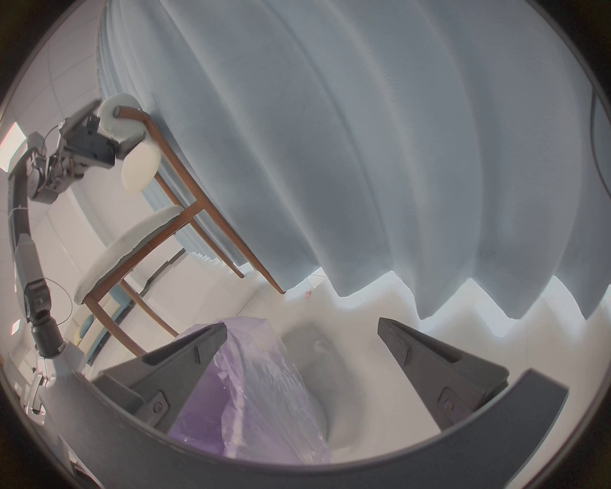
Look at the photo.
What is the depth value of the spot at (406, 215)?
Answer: 227 mm.
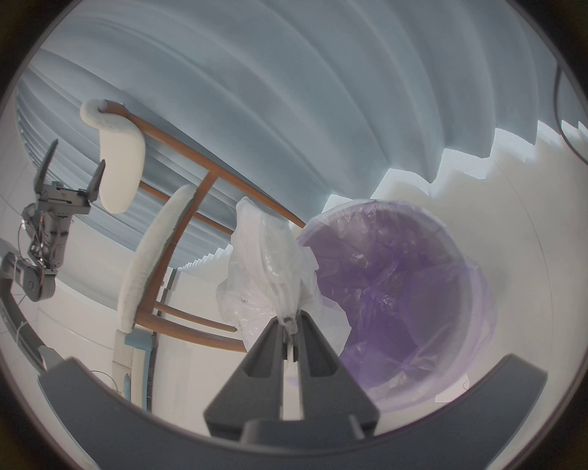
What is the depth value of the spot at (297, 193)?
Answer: 484 mm.
